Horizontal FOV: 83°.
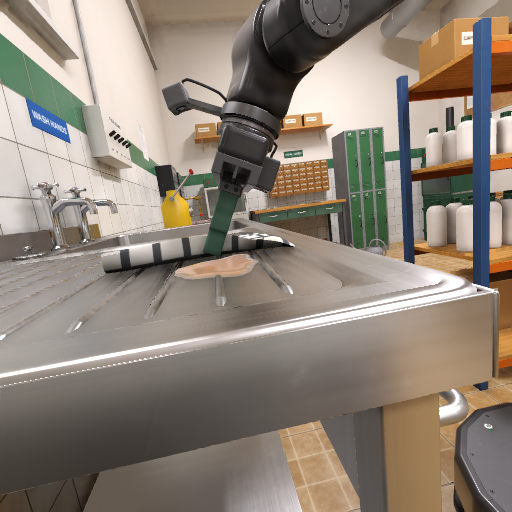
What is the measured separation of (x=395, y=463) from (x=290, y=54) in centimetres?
31.3

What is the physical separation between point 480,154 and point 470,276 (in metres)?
0.73

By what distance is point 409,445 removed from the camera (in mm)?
156

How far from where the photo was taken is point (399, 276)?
0.561 ft

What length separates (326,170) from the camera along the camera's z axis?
4.41 m

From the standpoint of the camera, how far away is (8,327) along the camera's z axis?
0.19m

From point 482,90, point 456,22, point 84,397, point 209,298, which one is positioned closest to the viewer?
point 84,397

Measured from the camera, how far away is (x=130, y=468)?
0.91 metres

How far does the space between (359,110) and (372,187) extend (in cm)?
128.5

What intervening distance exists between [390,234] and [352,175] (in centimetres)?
139.2

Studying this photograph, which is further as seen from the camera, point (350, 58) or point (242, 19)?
point (350, 58)

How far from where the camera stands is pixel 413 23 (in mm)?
4440

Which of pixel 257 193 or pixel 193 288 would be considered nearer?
pixel 193 288

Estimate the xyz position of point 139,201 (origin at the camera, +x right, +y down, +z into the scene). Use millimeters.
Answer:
(-819, -383, 2042)

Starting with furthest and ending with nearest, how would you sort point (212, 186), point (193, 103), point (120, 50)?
point (212, 186) → point (120, 50) → point (193, 103)

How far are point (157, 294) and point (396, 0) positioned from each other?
0.33 m

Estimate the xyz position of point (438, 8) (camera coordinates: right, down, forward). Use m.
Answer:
(2.782, -3.773, 4.429)

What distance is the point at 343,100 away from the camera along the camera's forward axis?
4.46 m

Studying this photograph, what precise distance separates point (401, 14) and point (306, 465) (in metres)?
4.86

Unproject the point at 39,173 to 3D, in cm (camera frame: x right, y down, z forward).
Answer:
(-65.1, -24.8, 87.4)

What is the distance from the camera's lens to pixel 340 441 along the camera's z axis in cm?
37.8

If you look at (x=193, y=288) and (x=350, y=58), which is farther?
(x=350, y=58)

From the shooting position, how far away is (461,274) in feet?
5.33
